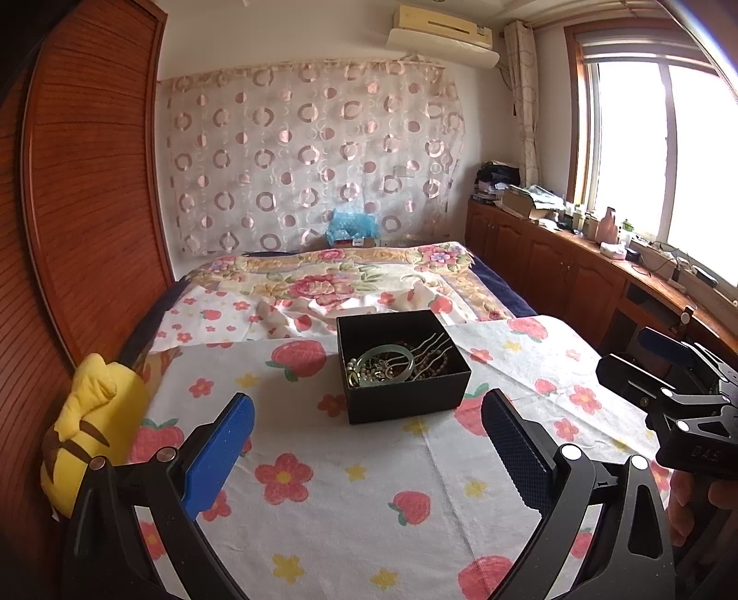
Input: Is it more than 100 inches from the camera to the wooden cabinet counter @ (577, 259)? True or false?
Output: False
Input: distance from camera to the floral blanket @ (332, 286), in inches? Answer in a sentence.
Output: The range from the camera to the floral blanket @ (332, 286) is 46.3 inches.
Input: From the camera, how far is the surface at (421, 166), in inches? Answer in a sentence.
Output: The surface at (421, 166) sits 75.6 inches from the camera.
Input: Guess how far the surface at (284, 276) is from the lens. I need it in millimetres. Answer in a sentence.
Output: Seen from the camera, the surface at (284, 276) lies at a depth of 1261 millimetres.
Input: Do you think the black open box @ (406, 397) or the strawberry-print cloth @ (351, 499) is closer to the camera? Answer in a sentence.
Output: Comparing the black open box @ (406, 397) and the strawberry-print cloth @ (351, 499), the smaller distance from the camera belongs to the strawberry-print cloth.
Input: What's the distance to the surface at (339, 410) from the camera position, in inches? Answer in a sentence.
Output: Relative to the camera, the surface at (339, 410) sits at a depth of 11.8 inches.
